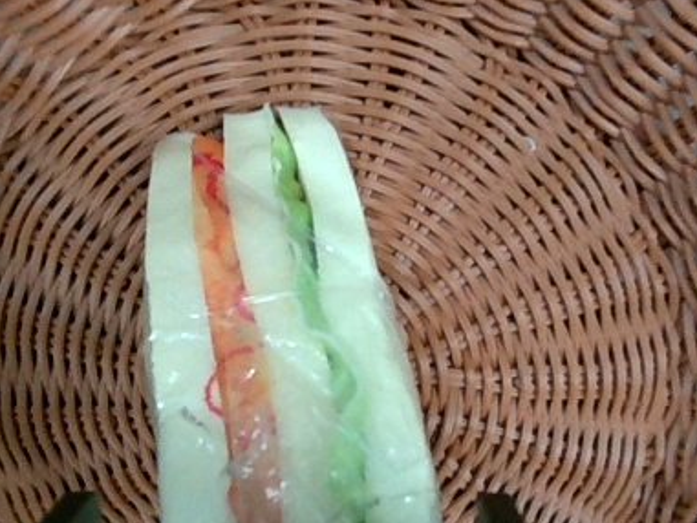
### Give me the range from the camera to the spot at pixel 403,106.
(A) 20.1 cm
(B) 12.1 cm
A

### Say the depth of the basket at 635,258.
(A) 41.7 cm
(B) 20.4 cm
B

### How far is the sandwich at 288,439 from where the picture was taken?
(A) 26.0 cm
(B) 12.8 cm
B

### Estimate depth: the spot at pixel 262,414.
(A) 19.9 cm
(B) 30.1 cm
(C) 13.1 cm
C

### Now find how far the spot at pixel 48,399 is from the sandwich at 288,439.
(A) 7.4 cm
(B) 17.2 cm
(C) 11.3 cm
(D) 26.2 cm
C

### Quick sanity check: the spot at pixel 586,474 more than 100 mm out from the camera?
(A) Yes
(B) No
A

